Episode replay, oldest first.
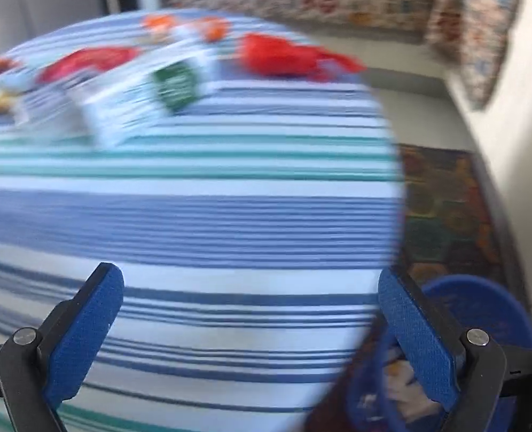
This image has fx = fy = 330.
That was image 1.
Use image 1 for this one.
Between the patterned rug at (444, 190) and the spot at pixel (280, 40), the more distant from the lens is the patterned rug at (444, 190).
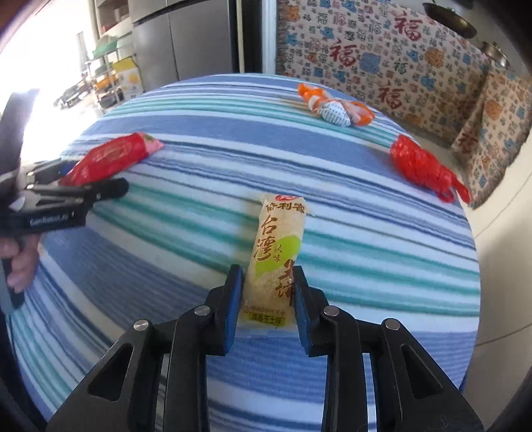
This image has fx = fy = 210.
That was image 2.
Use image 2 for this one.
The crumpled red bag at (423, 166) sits 6.3 in from the camera.
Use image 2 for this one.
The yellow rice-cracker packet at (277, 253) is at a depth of 4.4 in.
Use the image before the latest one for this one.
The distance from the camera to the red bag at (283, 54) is 11.1 in.
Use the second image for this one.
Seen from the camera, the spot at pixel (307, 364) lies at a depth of 3.7 in.
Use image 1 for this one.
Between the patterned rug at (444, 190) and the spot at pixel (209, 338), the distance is 33.2 in.
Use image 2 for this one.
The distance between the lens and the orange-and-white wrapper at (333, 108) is 8.5 in.
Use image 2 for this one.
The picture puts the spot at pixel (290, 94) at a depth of 11.1 in.
